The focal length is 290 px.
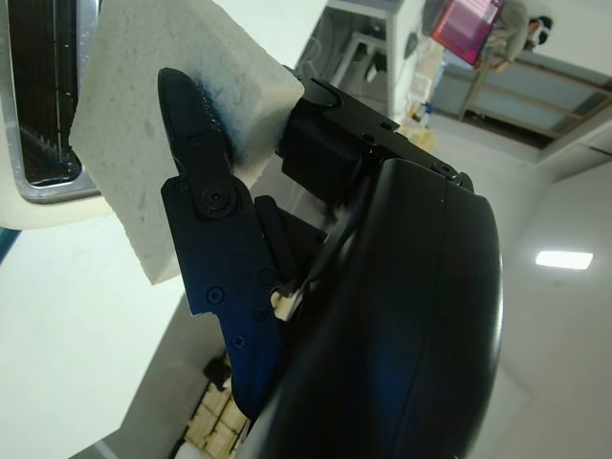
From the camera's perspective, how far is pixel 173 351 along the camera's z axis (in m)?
2.27

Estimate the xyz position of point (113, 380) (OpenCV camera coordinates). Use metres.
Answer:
(-0.361, 0.307, 0.562)

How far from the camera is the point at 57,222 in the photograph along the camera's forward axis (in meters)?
0.18

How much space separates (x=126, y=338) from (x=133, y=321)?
0.127 feet

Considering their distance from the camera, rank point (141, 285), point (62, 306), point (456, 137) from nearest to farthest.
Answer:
point (62, 306) < point (141, 285) < point (456, 137)

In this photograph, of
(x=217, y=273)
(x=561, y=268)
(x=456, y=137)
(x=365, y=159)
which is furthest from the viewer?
(x=456, y=137)

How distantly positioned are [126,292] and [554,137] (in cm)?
539.7

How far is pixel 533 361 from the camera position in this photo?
3.06 meters

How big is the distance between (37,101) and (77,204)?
6.3cm

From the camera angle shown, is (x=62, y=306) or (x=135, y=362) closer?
(x=62, y=306)

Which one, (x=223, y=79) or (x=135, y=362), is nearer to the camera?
(x=223, y=79)

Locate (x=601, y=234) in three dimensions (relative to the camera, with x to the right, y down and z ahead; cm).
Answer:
(333.8, 11.1, 304.6)

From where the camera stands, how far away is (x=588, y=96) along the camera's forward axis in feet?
10.39

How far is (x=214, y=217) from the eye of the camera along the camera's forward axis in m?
0.07

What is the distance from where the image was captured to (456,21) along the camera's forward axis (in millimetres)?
1215

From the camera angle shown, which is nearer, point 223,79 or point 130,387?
point 223,79

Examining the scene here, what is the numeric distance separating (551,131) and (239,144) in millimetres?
5363

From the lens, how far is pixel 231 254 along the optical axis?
0.07 m

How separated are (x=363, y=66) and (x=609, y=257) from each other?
10.359 feet

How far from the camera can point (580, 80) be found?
10.087 feet

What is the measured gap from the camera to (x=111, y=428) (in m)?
0.64

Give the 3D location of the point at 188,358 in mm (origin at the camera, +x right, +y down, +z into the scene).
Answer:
(-941, 1174, 2521)

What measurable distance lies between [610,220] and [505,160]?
155.3 centimetres
